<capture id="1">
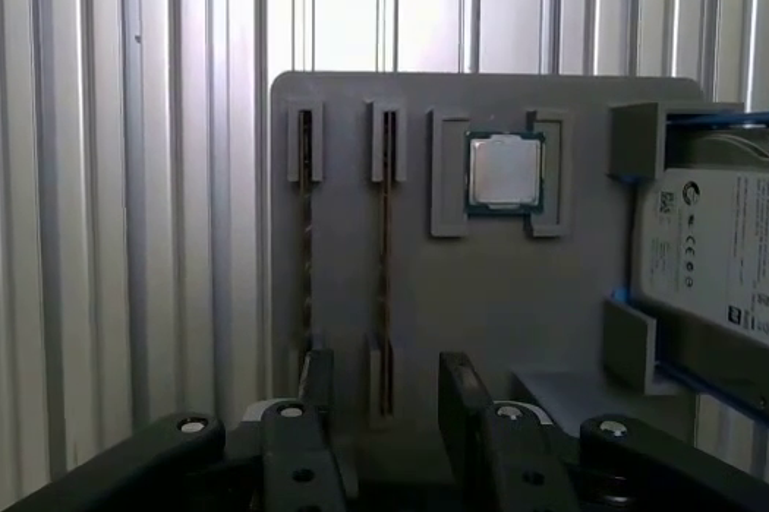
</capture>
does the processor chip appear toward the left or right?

right

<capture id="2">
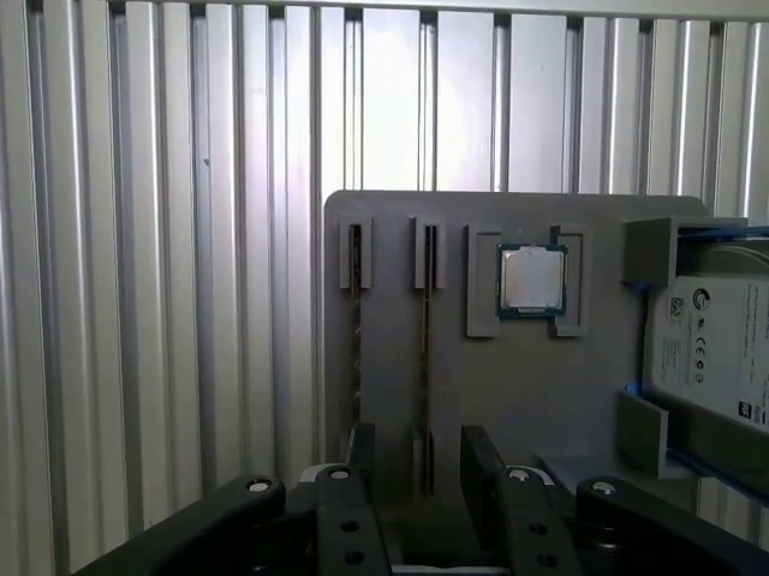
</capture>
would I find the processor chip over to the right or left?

right

